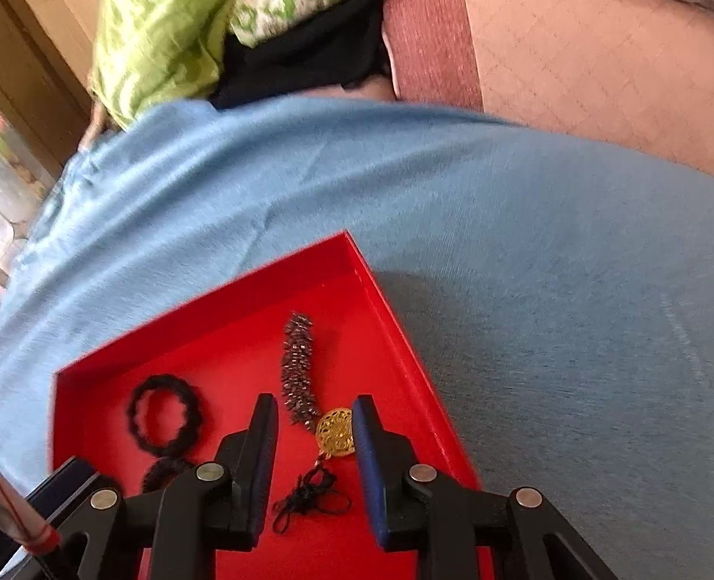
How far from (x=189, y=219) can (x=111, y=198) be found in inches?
5.58

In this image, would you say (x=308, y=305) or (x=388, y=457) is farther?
(x=308, y=305)

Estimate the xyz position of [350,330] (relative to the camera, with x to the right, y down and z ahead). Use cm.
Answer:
(-0.3, 2.4, 20.7)

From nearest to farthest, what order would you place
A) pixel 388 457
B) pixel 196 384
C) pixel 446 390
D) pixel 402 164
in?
pixel 388 457 < pixel 446 390 < pixel 196 384 < pixel 402 164

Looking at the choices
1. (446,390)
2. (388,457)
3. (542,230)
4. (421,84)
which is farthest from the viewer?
(421,84)

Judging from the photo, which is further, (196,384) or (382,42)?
(382,42)

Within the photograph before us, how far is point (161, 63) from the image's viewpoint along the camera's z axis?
34.2 cm

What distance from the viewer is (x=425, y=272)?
225 mm

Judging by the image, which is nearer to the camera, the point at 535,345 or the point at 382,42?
the point at 535,345

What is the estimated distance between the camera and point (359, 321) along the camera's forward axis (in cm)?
20.9

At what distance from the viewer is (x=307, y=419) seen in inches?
6.86

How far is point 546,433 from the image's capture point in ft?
0.50

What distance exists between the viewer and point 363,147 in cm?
31.5

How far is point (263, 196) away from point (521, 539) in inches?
11.77

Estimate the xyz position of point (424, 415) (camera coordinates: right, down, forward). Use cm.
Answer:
(3.5, 6.3, 17.0)

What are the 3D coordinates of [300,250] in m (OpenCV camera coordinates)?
(-0.034, -0.024, 0.213)

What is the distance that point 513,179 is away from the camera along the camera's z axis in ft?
0.86

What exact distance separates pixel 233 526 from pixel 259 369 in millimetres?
148

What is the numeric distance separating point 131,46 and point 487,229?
503 mm

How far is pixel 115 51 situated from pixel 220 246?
41.9 cm

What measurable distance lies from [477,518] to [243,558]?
0.14 metres

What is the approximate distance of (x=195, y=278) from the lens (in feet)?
0.85

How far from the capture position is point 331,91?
39.3 cm
